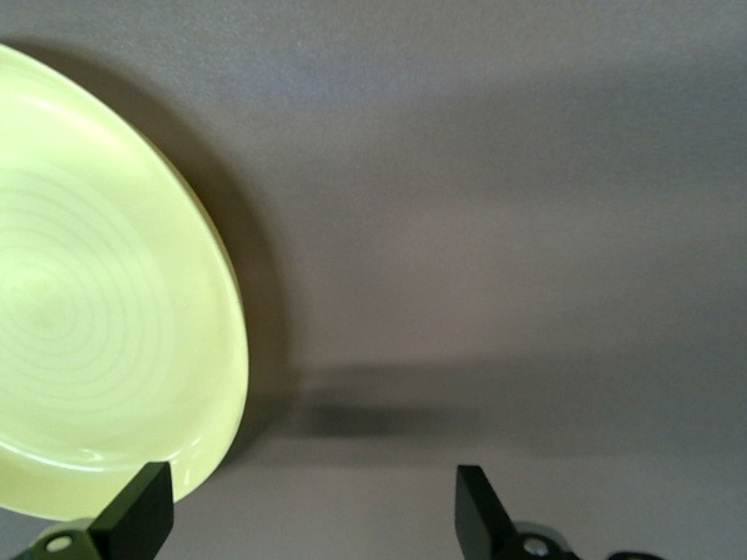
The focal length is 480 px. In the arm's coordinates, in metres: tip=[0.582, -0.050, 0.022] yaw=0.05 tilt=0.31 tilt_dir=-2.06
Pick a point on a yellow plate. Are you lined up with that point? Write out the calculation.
Yellow plate: pixel (100, 352)
Where the gripper would land: (333, 429)
Gap right in the picture ~ -0.091 m
Gap up in the picture ~ 0.030 m
Picture right, in the arm's axes = (cos(yaw), sin(yaw)) = (cos(0.05), sin(0.05)) = (0.999, 0.050)
Picture up, in the arm's axes = (-sin(yaw), cos(yaw)) = (-0.050, 0.999)
Move = gap right * picture right + gap up * picture up = -0.091 * (0.999, 0.050) + 0.030 * (-0.050, 0.999) = (-0.092, 0.025) m
Target = tip + move = (0.582, -0.050) + (-0.092, 0.025) = (0.490, -0.025) m
Distance to move = sqrt((-0.092)**2 + 0.025**2) = 0.095 m
Lined up (within 0.02 m)? 0.095 >= 0.02, so no
